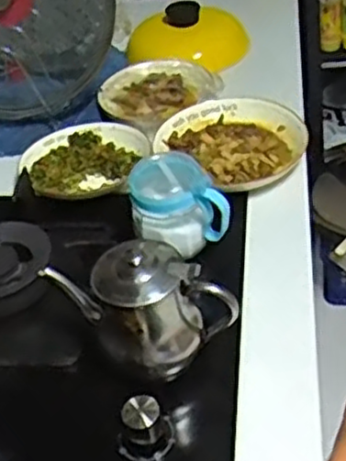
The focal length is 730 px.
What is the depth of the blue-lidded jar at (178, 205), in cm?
78.6
